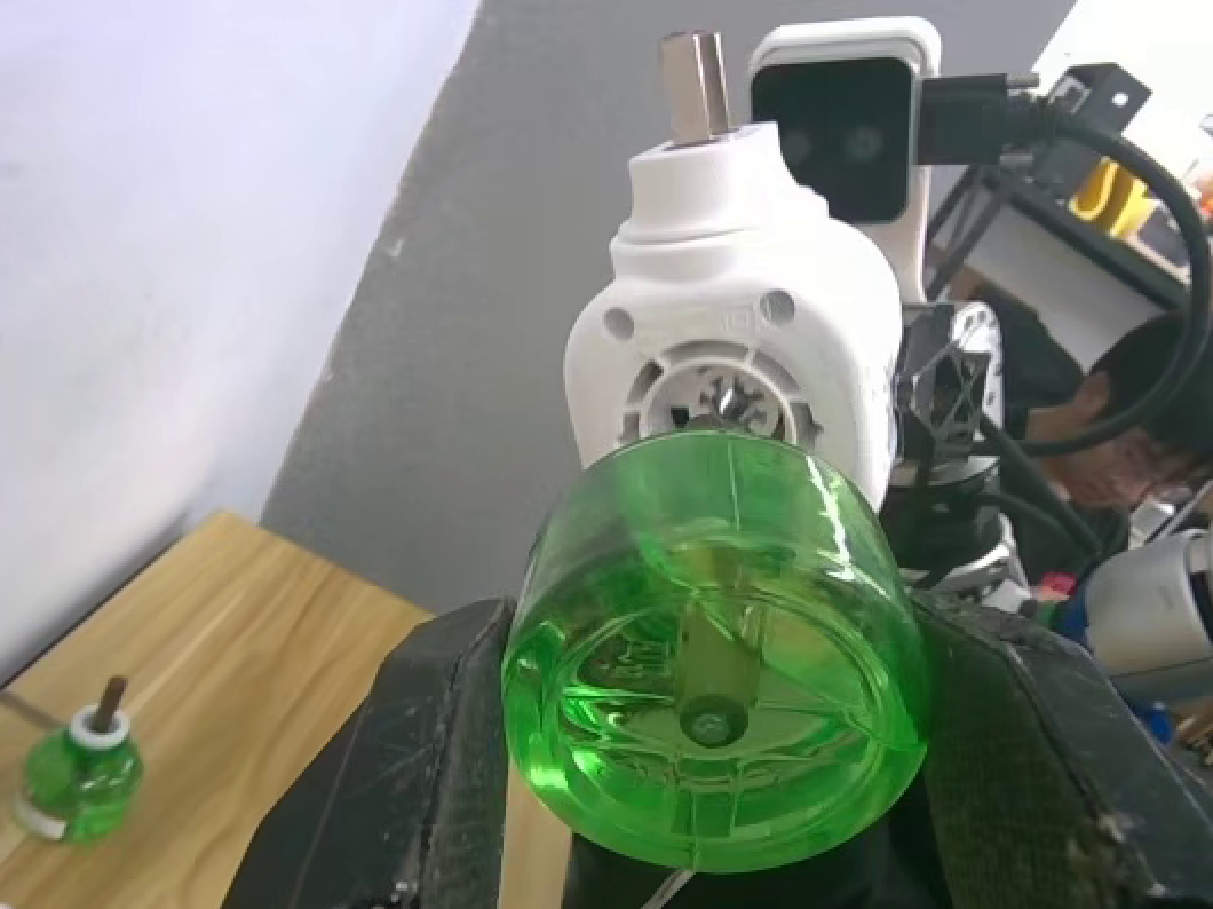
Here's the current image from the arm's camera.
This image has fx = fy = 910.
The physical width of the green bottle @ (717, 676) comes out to 1.6 in.
